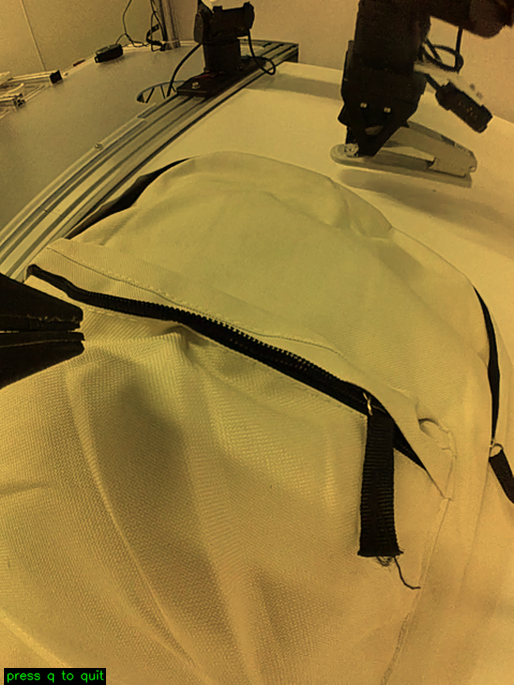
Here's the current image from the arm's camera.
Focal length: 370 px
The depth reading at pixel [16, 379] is 65 millimeters.
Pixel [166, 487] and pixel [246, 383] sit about 41 millimeters from each other.
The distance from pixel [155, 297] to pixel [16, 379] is 102 millimeters.
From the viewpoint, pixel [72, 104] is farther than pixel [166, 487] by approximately 448 millimeters.
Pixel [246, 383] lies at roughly 114 millimeters from the camera.
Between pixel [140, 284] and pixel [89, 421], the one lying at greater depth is pixel [140, 284].
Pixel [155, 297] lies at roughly 163 millimeters from the camera.
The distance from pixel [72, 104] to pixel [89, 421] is 698 millimeters.
